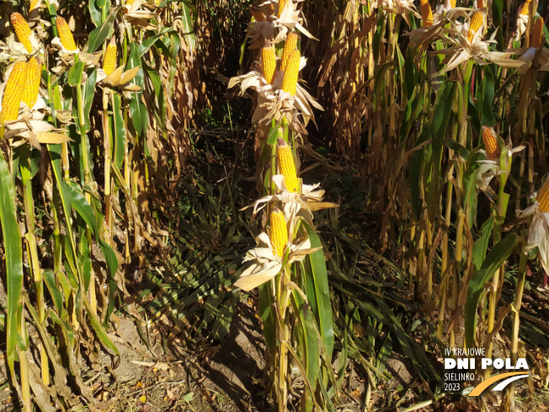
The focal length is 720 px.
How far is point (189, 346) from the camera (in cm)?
290.9
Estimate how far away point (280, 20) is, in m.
2.409
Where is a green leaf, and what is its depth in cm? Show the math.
Pixel: (439, 141)
Edges: (430, 220), (445, 83)
Apparent size = √((445 − 430)² + (220 − 83)²) = 138 px
Physical size ≈ 45.1 cm
Distance = focal length × physical size / apparent size = 720 × 45.1 / 138 = 235.3 cm
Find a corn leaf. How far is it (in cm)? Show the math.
Pixel: (482, 281)
Edges: (466, 345), (509, 233)
Apparent size = √((509 − 466)² + (345 − 233)²) = 120 px
Physical size ≈ 35.1 cm
Distance = focal length × physical size / apparent size = 720 × 35.1 / 120 = 210.6 cm
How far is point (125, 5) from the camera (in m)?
2.658
